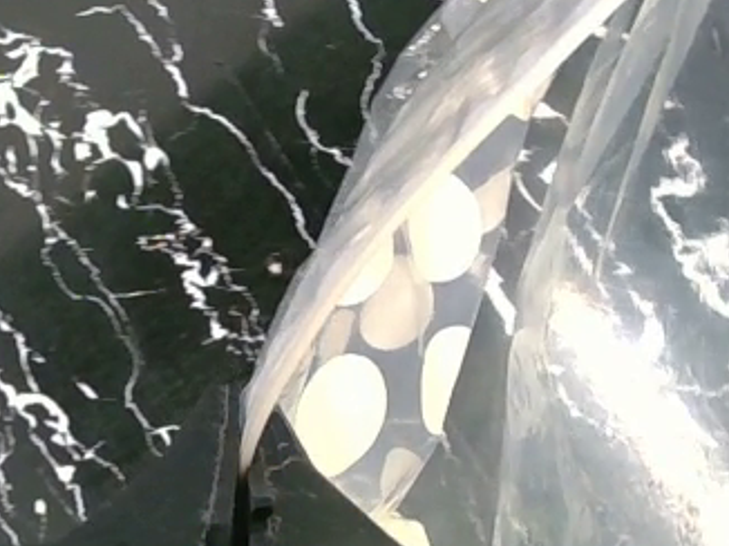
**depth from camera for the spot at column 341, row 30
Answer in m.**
I'd say 0.368 m.

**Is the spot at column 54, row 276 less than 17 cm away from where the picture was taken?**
no

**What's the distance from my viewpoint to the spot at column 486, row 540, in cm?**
I'd say 35.8 cm.

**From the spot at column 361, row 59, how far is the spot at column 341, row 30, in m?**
It's about 0.015 m.

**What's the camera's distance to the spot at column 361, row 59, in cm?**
Roughly 36.7 cm.

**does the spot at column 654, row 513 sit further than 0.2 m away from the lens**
yes

